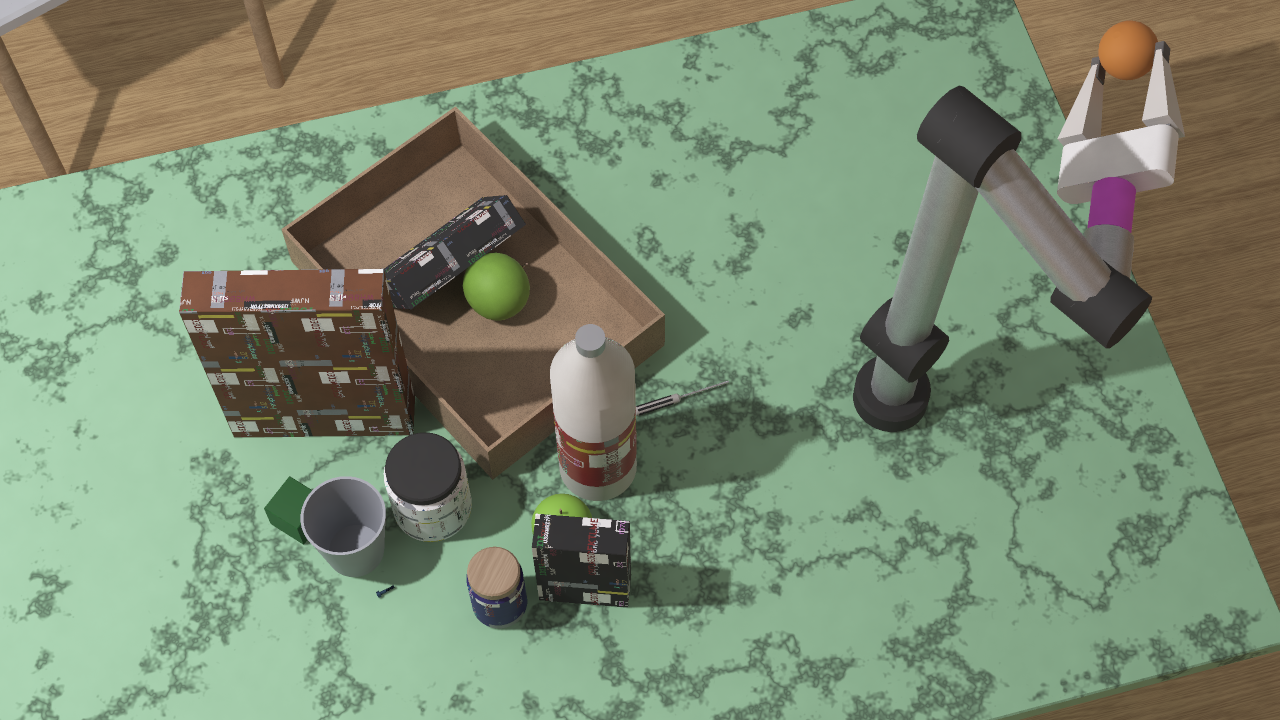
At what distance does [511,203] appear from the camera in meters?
2.335

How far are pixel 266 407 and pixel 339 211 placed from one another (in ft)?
0.941

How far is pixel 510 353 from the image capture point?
7.691 feet

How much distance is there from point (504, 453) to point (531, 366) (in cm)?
13.6

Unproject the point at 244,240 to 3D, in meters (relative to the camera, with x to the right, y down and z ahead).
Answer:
(-0.476, -0.144, 2.420)

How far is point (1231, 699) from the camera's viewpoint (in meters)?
2.785

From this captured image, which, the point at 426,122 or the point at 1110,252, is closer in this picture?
the point at 1110,252

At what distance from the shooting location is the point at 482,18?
10.912ft

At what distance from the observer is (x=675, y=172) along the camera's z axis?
246.0 centimetres

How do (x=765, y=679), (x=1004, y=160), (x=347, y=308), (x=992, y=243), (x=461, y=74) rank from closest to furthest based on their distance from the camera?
(x=1004, y=160), (x=347, y=308), (x=765, y=679), (x=992, y=243), (x=461, y=74)

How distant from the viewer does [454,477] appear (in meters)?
2.151

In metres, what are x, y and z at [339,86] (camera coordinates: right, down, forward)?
(-0.488, -0.444, 3.265)

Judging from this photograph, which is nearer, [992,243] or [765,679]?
[765,679]

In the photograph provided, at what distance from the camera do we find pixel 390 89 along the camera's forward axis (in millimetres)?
3262

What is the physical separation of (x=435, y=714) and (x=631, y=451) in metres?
0.352

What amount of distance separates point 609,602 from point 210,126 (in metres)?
1.386

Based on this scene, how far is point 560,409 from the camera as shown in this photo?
6.845 ft
